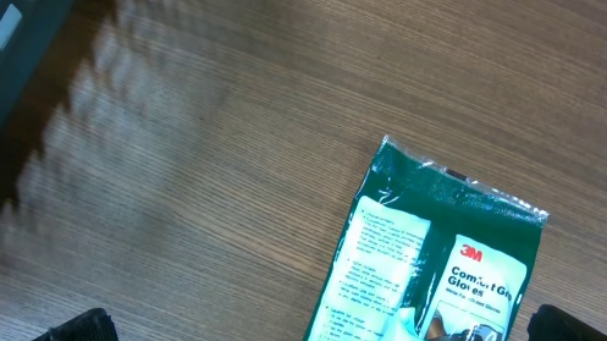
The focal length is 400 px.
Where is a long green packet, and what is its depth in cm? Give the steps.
Location: (435, 256)
Endpoints: (329, 270), (508, 335)
Size in the image = sqrt((508 - 329)^2 + (335 - 270)^2) = 190 px
True size: about 12.9 cm
Distance from the camera = focal length * true size / size in the image = 400 * 12.9 / 190 = 27.2 cm
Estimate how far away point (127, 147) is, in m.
0.276
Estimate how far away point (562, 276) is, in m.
0.289
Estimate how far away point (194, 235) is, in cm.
27.0
